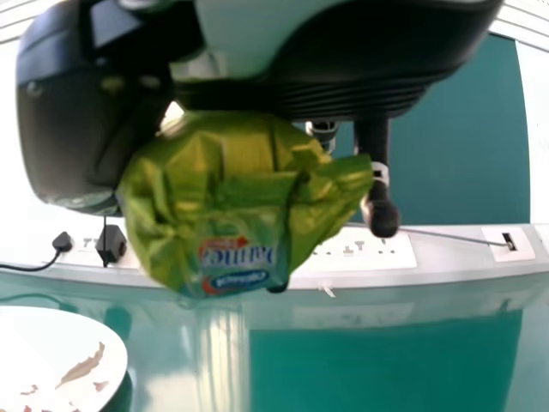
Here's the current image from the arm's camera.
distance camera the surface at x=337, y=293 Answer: approximately 0.510 m
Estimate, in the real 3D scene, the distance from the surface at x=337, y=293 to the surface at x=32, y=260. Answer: approximately 0.587 m
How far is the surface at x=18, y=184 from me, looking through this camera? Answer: approximately 0.586 m
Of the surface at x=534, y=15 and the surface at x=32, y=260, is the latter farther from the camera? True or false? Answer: false
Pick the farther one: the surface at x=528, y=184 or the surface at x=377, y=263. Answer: the surface at x=528, y=184
